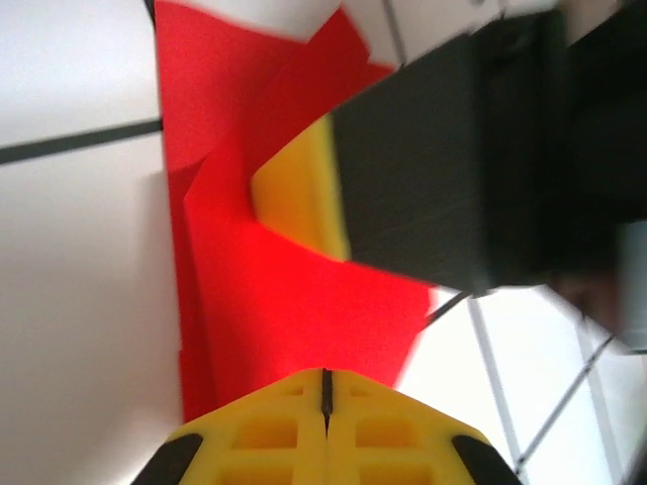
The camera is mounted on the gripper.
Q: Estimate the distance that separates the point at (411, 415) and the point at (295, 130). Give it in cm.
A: ~9.8 cm
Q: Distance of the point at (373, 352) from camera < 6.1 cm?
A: no
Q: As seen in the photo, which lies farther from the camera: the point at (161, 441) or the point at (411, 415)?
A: the point at (161, 441)
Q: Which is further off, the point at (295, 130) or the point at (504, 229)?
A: the point at (295, 130)
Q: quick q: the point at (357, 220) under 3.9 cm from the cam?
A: no
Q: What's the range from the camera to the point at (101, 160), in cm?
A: ~10.1 cm
